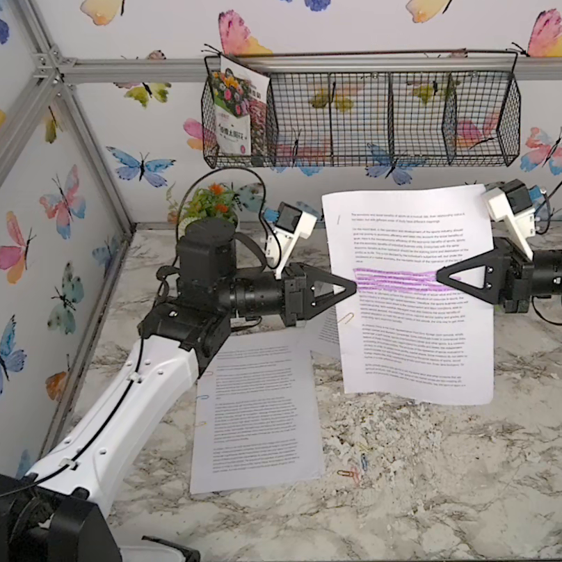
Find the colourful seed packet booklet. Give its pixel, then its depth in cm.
(234, 102), 91.6 cm
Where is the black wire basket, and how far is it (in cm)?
(318, 110), 99.4 cm
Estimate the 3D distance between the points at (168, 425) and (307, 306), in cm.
43.5
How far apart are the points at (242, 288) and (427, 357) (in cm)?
25.9
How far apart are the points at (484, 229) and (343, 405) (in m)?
0.461
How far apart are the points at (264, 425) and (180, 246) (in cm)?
45.9
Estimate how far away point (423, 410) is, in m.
0.943
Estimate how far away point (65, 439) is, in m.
0.457
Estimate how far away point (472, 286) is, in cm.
65.8
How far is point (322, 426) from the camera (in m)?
0.922
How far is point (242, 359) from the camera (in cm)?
100.9
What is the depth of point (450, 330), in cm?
67.6
